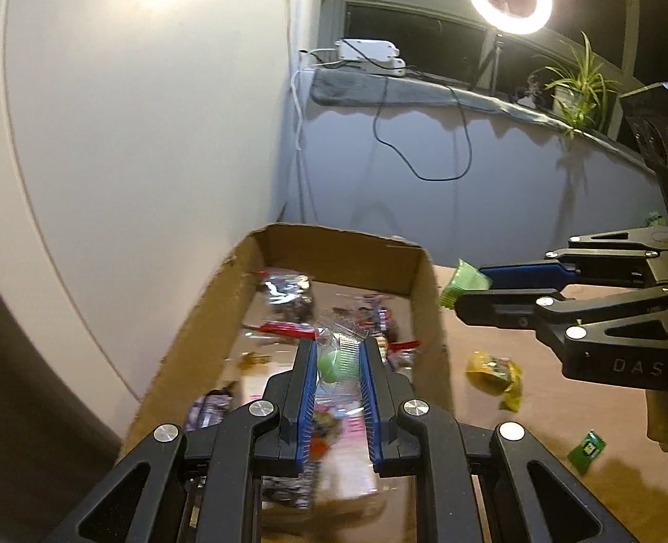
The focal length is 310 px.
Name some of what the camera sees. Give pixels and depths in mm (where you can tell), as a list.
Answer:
- open brown cardboard box [423, 286]: 276 mm
- crumpled yellow wrapper [495, 375]: 230 mm
- small green square sachet [587, 449]

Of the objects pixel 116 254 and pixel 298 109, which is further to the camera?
pixel 298 109

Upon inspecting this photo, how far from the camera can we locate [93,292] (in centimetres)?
15.6

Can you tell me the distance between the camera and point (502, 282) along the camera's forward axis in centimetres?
16.0

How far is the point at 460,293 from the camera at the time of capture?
151mm

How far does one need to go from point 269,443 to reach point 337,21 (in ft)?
4.785

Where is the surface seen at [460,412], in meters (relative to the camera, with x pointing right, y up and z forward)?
(0.102, -0.114, 0.222)

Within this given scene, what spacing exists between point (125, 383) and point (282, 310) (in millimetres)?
146

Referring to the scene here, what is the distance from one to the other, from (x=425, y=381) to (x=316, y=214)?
24.98 inches

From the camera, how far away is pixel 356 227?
0.809m

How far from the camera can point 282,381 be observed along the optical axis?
9.5 centimetres

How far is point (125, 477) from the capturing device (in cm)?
4.9

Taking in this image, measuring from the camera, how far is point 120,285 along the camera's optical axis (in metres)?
0.187

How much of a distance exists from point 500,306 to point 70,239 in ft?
0.748

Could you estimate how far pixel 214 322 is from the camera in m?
0.229

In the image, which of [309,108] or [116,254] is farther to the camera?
[309,108]

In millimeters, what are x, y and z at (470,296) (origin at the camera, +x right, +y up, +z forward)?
(66, -12, 143)

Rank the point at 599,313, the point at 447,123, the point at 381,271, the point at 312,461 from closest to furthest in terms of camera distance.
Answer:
the point at 599,313, the point at 312,461, the point at 381,271, the point at 447,123
